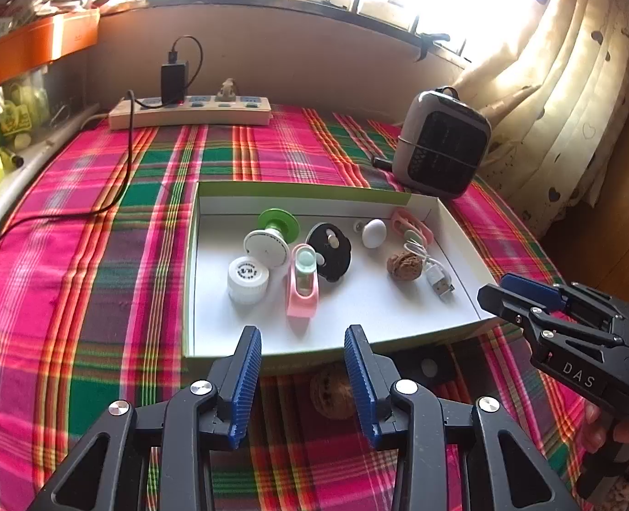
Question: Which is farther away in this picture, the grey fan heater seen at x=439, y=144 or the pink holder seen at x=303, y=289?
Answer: the grey fan heater

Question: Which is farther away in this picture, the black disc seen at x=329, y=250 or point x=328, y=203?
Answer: point x=328, y=203

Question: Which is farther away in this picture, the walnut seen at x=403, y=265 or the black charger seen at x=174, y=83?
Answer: the black charger

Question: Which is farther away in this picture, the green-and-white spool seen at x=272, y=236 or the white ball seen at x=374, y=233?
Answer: the white ball

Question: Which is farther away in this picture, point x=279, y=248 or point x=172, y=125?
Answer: point x=172, y=125

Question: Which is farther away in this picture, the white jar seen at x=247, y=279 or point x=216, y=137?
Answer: point x=216, y=137

